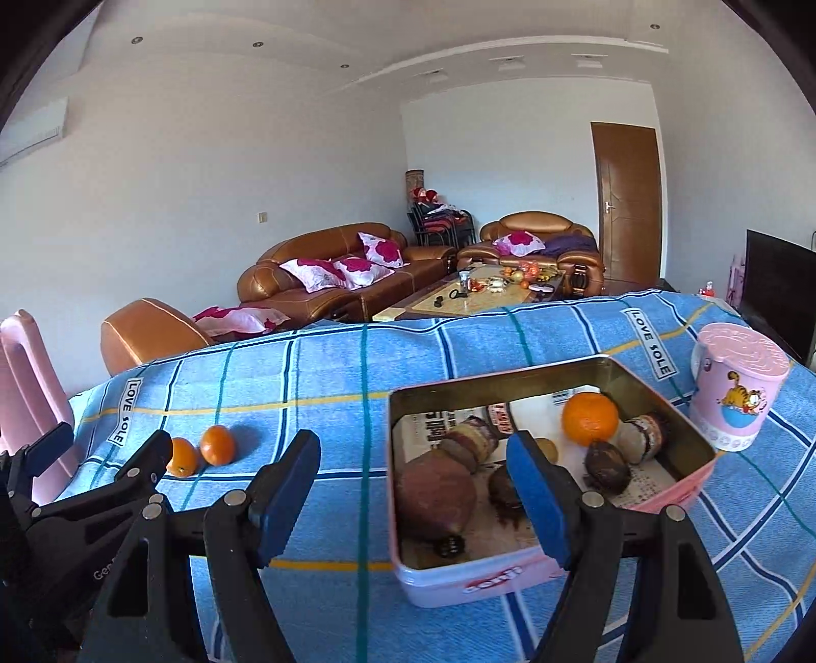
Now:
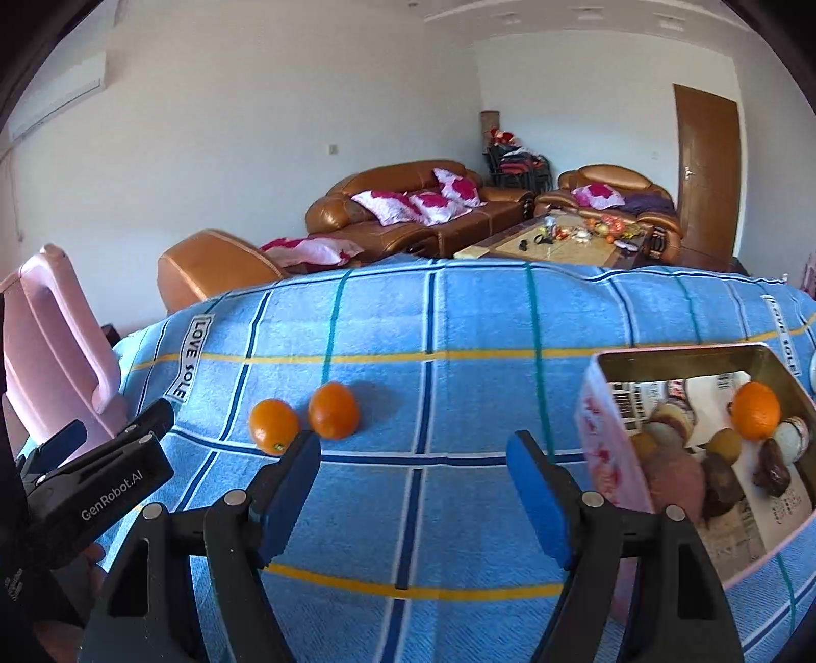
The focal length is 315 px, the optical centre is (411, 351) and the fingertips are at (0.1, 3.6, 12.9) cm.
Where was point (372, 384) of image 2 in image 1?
[246, 427]
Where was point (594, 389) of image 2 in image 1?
[386, 421]
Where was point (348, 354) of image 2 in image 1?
[231, 406]
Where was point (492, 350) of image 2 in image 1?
[329, 397]
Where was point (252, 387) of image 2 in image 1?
[168, 432]
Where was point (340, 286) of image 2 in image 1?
[229, 355]
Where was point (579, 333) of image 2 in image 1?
[401, 377]
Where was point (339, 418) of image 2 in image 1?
[218, 450]
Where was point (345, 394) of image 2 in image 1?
[224, 434]
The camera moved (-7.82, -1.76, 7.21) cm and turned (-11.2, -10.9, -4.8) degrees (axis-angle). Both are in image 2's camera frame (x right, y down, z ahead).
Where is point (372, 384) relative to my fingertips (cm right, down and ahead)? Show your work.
In image 1: (246, 427)
Lens distortion: too large to triangulate
Depth by eye ≈ 22.2 cm
Right of the camera = (x - centre x) · depth / focal length = (372 - 411) · 22.2 / 315 = -2.7 cm
Down from the camera = (y - centre y) · depth / focal length = (384 - 351) · 22.2 / 315 = 2.3 cm
From the fingertips = (right, down, depth) - fingertips = (-2.7, 2.3, 22.2) - (0.1, 3.6, 12.9) = (-2.8, -1.3, 9.3) cm
Would the fingertips close on that exact spot? no
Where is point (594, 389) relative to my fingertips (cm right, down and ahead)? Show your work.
In image 1: (386, 421)
Lens distortion: too large to triangulate
Depth by eye ≈ 15.0 cm
Right of the camera ≈ 10.0 cm
Down from the camera ≈ 2.1 cm
From the fingertips = (right, down, depth) - fingertips = (10.0, 2.1, 15.0) - (0.1, 3.6, 12.9) = (9.9, -1.5, 2.1) cm
Would the fingertips close on that exact spot? no
